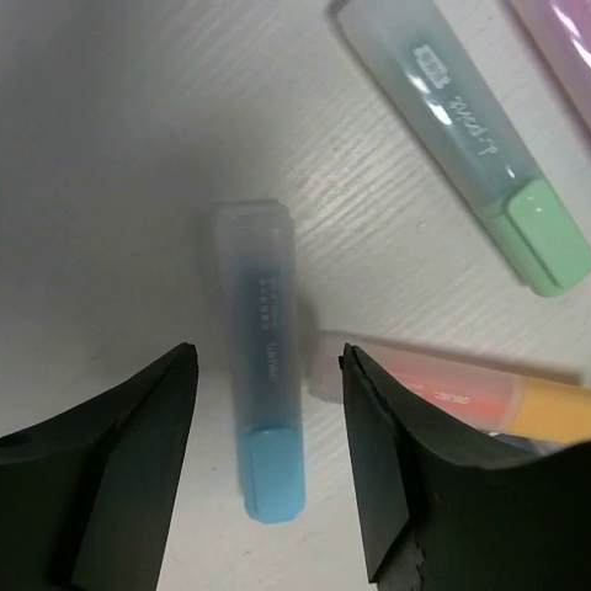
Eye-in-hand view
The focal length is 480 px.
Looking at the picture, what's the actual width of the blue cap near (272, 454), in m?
0.021 metres wide.
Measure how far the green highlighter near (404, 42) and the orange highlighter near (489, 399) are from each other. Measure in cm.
About 12.2 centimetres.
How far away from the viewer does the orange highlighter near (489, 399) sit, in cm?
About 17.4 centimetres from the camera.
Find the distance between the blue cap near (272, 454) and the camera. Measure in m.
Depth: 0.166 metres.
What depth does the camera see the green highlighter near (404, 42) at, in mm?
Looks like 131 millimetres.
